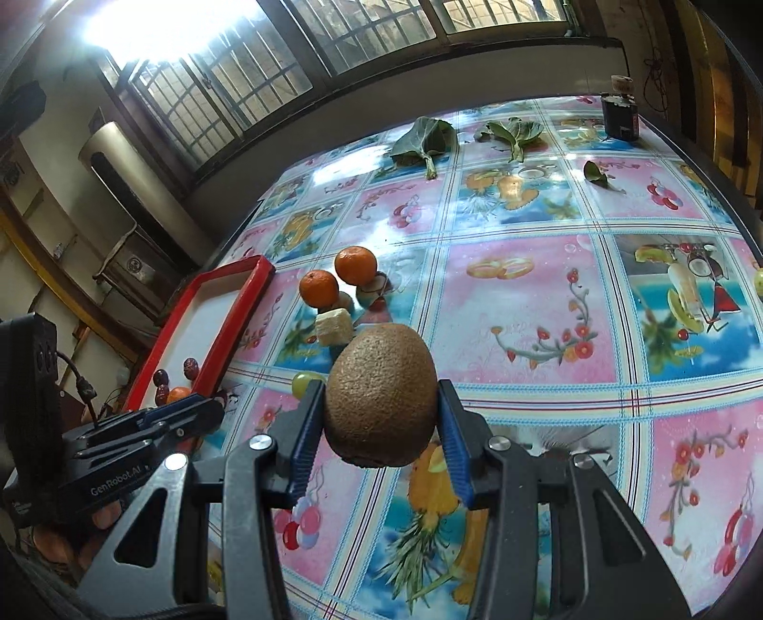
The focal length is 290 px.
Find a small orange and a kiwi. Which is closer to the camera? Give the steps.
Small orange: at (353, 263), depth ≈ 24.4 cm
Kiwi: at (380, 420), depth ≈ 9.2 cm
Compare the depths: 9.2 < 24.4
Answer: kiwi
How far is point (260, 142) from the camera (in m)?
1.288
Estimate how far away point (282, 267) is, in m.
0.362
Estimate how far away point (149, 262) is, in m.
1.364
